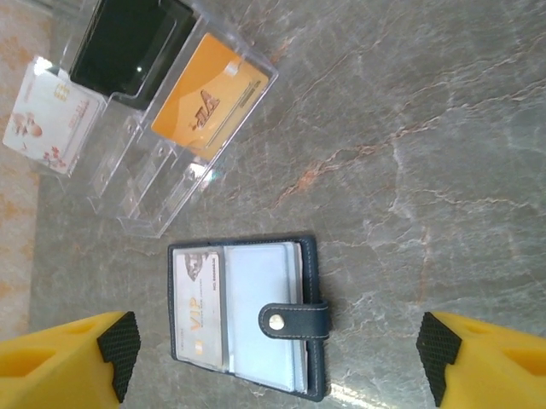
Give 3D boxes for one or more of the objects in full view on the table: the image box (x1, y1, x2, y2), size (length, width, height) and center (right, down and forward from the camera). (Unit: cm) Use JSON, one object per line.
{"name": "dark blue card holder", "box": [168, 235, 329, 401], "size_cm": [10.2, 8.0, 3.0], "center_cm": [0.0, 7.1, 22.0]}

